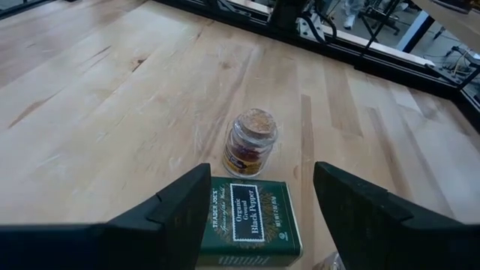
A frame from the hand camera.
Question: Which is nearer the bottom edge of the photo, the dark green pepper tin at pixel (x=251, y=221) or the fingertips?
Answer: the dark green pepper tin at pixel (x=251, y=221)

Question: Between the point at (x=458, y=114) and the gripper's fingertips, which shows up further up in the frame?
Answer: the point at (x=458, y=114)

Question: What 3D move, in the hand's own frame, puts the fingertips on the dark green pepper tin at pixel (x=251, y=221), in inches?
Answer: left: 0.1, down: 2.3 and forward: 1.5

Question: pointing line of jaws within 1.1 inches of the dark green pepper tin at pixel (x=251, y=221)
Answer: no

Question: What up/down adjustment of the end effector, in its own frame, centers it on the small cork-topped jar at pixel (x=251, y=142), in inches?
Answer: down: 0.8

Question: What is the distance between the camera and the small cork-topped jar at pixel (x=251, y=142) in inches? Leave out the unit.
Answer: 7.7

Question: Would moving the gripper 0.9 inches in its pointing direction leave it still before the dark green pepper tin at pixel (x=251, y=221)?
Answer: yes

